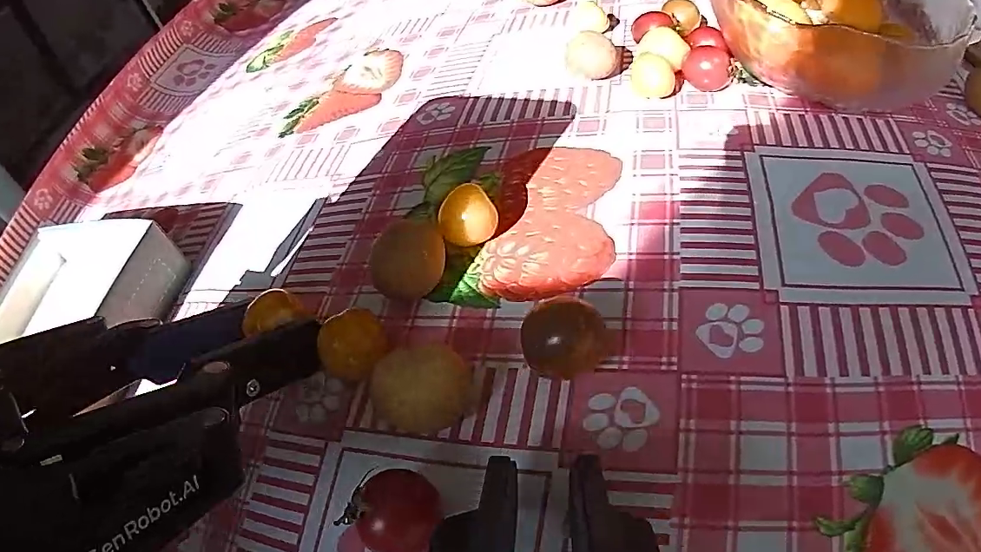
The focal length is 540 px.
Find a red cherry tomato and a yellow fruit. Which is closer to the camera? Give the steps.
Red cherry tomato: at (708, 65), depth ≈ 19.2 cm
Yellow fruit: at (467, 218), depth ≈ 16.8 cm
Compare the depths: 16.8 < 19.2
Answer: yellow fruit
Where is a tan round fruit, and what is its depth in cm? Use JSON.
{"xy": [593, 57], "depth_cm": 21.0}
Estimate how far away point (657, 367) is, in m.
0.142
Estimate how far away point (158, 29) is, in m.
1.371
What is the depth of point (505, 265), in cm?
17.4
